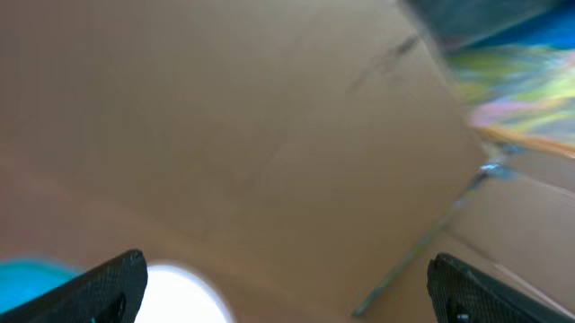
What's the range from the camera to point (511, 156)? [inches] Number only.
31.4

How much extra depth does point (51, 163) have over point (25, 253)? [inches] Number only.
5.3

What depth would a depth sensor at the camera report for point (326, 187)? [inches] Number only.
25.6

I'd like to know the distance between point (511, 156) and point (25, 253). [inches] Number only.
40.7

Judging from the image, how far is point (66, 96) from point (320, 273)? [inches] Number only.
25.4

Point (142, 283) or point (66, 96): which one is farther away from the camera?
point (66, 96)

